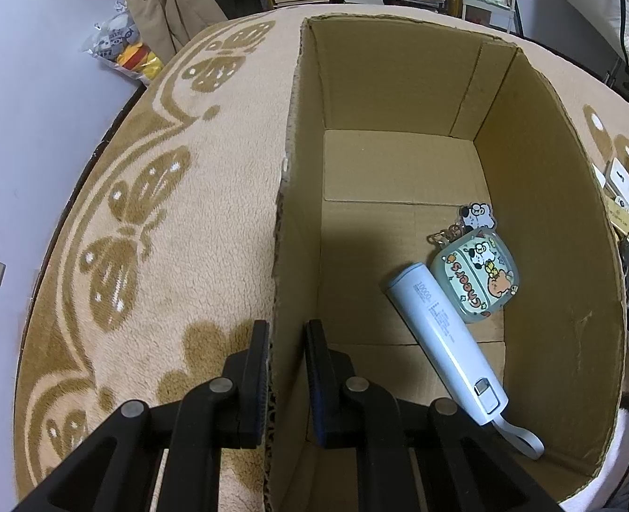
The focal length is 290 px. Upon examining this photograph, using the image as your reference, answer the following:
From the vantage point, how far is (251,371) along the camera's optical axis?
8.0cm

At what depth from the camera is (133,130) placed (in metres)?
0.300

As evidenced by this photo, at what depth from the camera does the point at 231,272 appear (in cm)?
20.2

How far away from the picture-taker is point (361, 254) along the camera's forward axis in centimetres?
19.2

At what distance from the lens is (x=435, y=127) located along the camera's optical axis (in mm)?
208

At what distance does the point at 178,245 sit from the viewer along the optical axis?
21.8cm

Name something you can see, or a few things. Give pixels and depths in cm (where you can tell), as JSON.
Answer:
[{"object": "box", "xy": [563, 240]}, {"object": "mint green case", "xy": [476, 282], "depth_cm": 15.5}, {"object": "pale blue power bank", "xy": [445, 343], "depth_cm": 14.5}]

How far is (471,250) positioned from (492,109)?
4.54 inches

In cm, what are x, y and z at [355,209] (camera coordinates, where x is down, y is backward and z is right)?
(-3.3, -20.3, 2.9)

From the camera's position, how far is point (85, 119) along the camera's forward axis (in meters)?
0.725

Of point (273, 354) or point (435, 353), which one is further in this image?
point (435, 353)

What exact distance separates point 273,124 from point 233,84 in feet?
0.337

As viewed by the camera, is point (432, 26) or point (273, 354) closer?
point (273, 354)

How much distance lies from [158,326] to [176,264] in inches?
2.06

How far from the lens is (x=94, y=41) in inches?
22.52

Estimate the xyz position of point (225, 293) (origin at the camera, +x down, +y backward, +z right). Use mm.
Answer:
(27, -197, -62)

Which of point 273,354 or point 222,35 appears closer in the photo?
point 273,354

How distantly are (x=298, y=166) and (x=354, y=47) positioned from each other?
0.353ft
